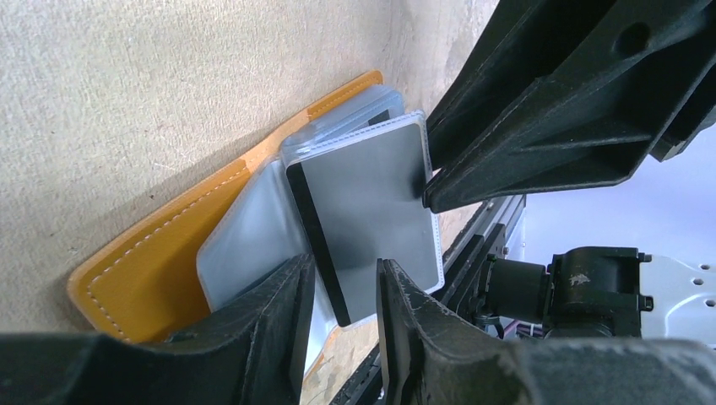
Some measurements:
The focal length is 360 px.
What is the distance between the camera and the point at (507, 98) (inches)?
It's about 5.7 in away.
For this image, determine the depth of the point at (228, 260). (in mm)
Around 113 mm.
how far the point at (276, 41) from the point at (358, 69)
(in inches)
Roughly 2.2 in.
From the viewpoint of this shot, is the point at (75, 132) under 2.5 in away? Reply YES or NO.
NO.
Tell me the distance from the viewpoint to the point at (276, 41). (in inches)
About 5.3 in.
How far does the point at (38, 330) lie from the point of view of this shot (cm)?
Somewhere near 8.2 cm.
